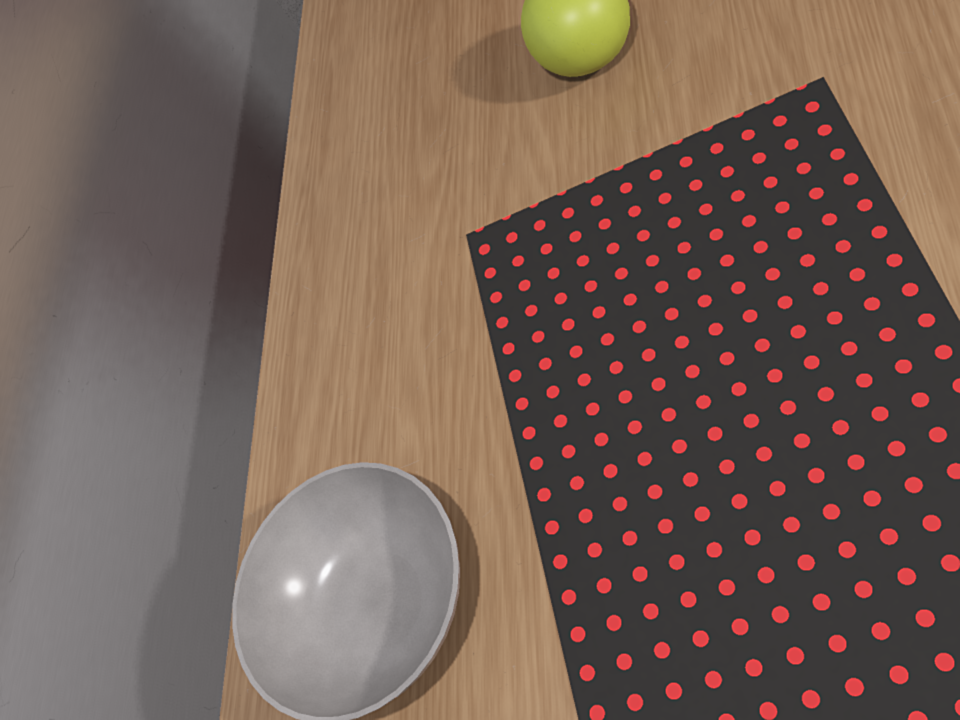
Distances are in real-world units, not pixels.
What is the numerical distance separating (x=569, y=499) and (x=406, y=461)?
0.385ft

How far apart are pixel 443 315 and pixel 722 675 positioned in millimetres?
299

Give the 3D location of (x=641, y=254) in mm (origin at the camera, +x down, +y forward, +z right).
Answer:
(-68, 619, 104)

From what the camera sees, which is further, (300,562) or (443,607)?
(300,562)

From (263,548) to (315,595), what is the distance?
0.044 m

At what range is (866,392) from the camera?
1.709 feet

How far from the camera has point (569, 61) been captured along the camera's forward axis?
670 mm

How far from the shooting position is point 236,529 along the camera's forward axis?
86.2cm

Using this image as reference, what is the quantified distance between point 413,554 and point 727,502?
190 millimetres

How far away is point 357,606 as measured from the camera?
58.7 centimetres

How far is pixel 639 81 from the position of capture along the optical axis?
0.685 m

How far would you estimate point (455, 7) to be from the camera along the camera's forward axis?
0.803 meters

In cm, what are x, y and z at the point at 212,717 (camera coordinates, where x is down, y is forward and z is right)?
(29.2, 78.5, -21.8)

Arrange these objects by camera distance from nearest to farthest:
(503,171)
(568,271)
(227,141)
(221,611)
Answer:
(568,271)
(503,171)
(221,611)
(227,141)

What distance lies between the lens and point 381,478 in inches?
22.84

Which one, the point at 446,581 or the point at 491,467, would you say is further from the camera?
the point at 491,467

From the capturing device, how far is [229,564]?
2.768ft

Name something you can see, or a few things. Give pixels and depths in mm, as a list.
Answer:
- bowl [346, 592]: 594 mm
